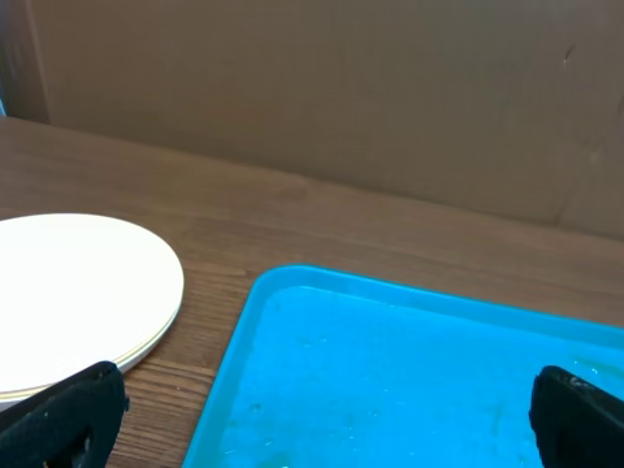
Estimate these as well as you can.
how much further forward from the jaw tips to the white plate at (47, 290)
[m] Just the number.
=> 0.202
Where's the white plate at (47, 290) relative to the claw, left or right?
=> left
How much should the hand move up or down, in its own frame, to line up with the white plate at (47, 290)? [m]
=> down by 0.109
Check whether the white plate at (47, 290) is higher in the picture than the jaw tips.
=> yes
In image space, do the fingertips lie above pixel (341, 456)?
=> yes
